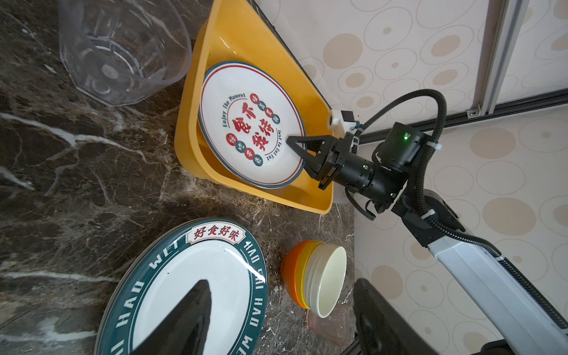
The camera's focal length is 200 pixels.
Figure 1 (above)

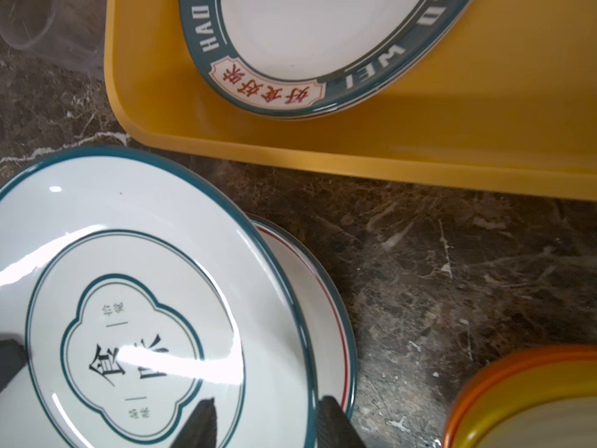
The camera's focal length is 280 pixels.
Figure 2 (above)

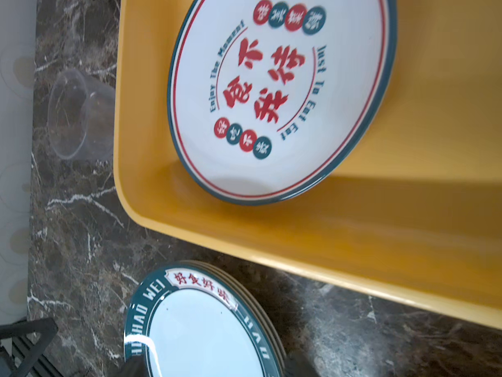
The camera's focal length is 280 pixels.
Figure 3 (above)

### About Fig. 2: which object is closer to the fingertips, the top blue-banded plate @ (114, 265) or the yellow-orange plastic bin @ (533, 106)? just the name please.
The top blue-banded plate.

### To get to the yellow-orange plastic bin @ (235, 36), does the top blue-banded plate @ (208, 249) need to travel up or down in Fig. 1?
Up.

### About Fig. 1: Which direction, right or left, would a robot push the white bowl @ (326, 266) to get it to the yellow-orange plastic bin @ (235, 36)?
Left.

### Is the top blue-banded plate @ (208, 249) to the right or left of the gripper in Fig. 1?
Left.

